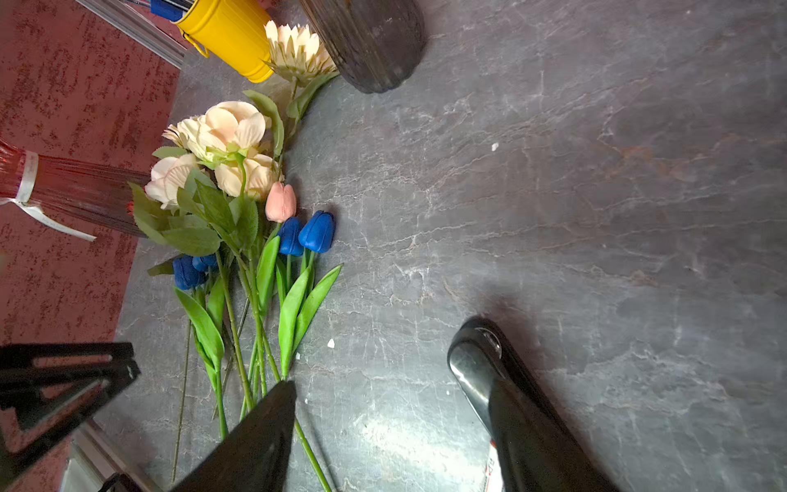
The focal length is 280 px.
[request] Should the gripper head right in the camera's view if it wants to get sideways closer to the blue tulip at (315,236)?
[A] no [B] yes
[reply] A
[request] Turned upside down, would this picture show the pink tulip at (280,206) on the gripper's right?
[A] no [B] yes
[reply] B
